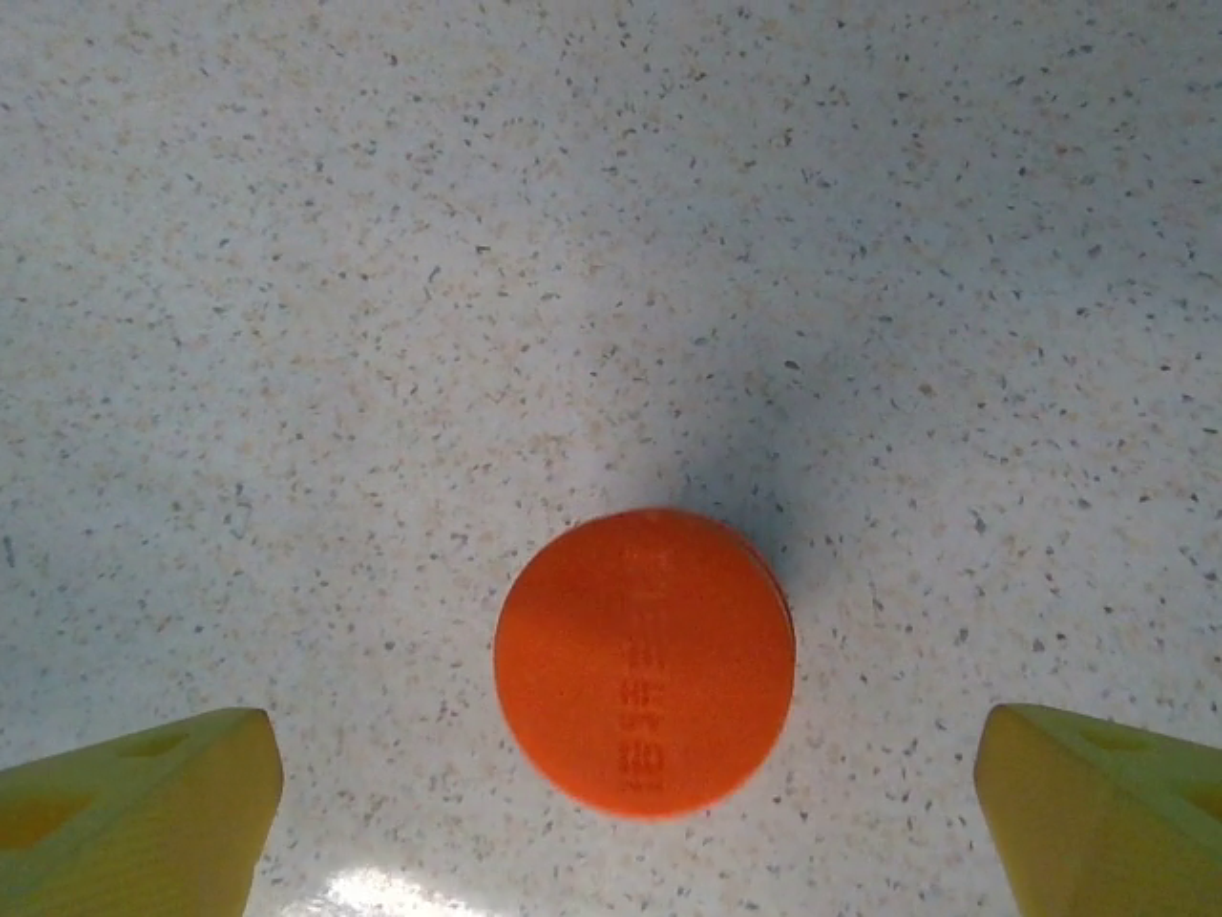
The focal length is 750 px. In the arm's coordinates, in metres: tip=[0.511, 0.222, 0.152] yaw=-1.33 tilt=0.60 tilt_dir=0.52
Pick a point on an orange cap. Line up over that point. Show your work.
Orange cap: pixel (642, 648)
Going straight down, the gripper lands at: (656, 700)
Error right in the image: about -0.002 m
Error up in the image: about 0.008 m
Image right, in the arm's axes = (cos(yaw), sin(yaw)) = (cos(-1.33), sin(-1.33)) = (0.238, -0.971)
Image up, in the arm's axes = (-sin(yaw), cos(yaw)) = (0.971, 0.238)
Move = error right * image right + error up * image up = -0.002 * (0.238, -0.971) + 0.008 * (0.971, 0.238) = (0.007, 0.004) m
New position = tip + move = (0.511, 0.222) + (0.007, 0.004) = (0.518, 0.226) m
Distance to move = sqrt(0.007^2 + 0.004^2) = 0.008 m
Lined up to begin with (within 0.02 m)? 0.008 < 0.02, so yes
